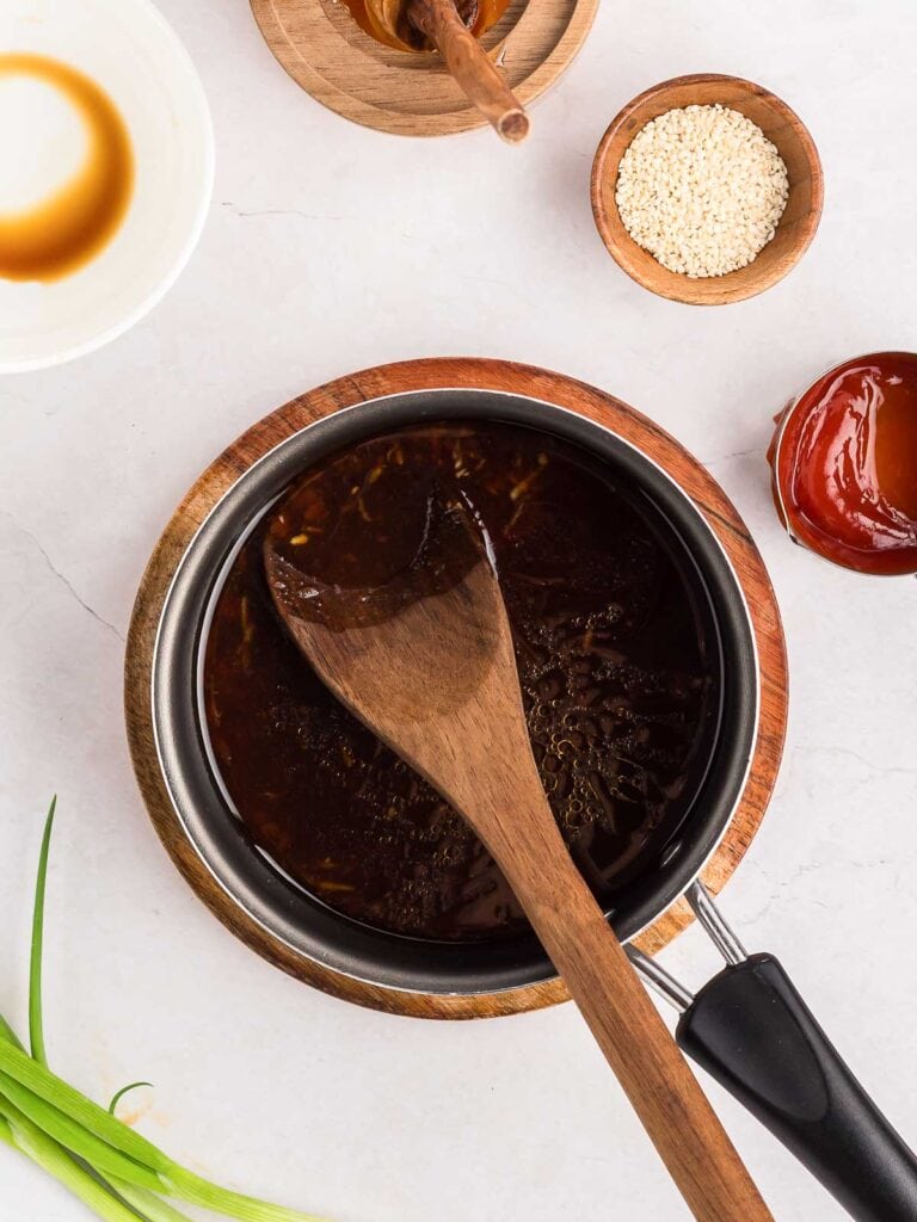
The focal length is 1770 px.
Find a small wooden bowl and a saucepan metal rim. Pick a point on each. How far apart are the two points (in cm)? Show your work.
Small wooden bowl: pixel (791, 220), depth ≈ 50.1 cm
Saucepan metal rim: pixel (214, 567), depth ≈ 47.9 cm
Offset across the image ≈ 18.9 cm
Depth offset = 50.1 - 47.9 = 2.2 cm
Straight-line distance = √(offset across the image² + depth offset²) = √(18.9² + 2.2²) = 19.0 cm
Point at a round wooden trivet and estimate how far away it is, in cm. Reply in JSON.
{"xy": [453, 378], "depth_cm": 49.5}
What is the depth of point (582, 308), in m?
0.514
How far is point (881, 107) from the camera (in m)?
0.520
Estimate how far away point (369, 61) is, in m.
0.490
